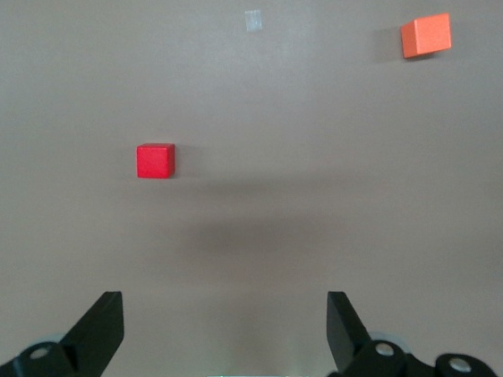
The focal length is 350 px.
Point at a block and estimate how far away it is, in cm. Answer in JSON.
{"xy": [425, 35], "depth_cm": 49.1}
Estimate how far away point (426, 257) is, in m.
0.596
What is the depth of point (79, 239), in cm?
60.0
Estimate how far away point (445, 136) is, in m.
0.560
